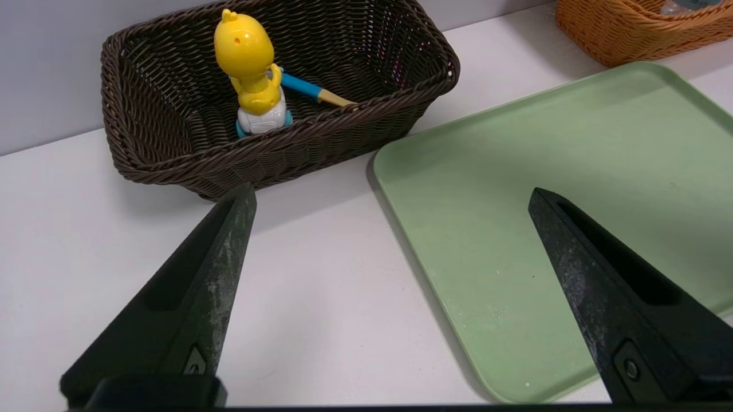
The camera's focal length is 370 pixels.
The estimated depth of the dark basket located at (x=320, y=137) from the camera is 12.1 inches.
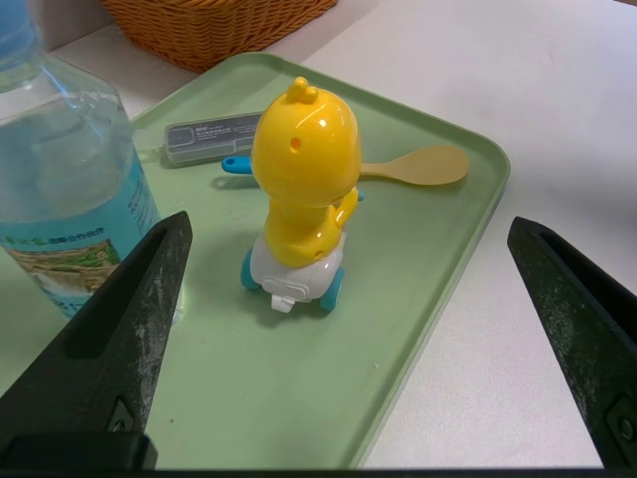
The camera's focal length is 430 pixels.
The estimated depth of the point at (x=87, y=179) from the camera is 5.8 inches.
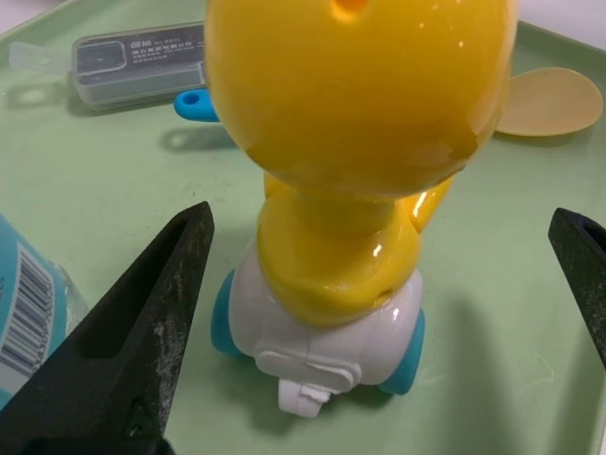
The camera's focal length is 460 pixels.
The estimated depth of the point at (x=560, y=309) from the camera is 5.7 inches.
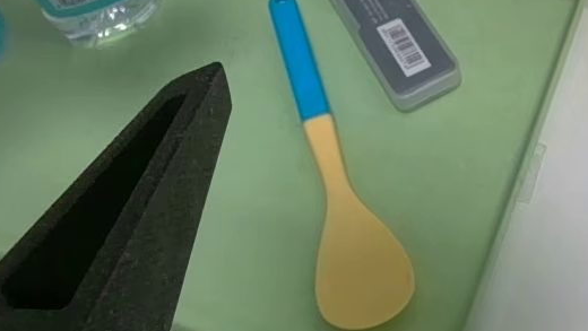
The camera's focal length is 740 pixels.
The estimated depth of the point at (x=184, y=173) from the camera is 4.1 inches.
